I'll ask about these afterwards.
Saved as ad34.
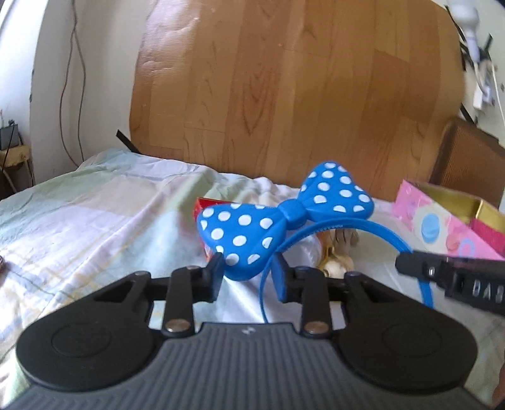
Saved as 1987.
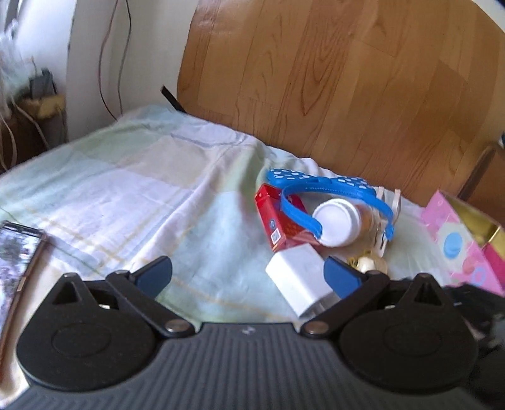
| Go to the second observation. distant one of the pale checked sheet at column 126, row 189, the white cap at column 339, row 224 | The pale checked sheet |
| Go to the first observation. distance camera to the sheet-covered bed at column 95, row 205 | 28.9 cm |
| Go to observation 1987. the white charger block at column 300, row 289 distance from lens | 17.3 cm |
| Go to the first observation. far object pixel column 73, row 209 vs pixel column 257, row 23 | Pixel column 257, row 23 |
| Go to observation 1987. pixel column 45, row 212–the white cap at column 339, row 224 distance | 31.5 cm |
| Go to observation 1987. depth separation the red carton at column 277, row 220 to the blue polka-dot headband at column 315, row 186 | 6.1 cm |
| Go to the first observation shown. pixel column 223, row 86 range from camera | 42.0 cm |
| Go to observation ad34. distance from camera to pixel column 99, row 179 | 37.7 cm |
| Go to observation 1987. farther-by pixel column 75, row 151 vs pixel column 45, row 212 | 10.5 cm |
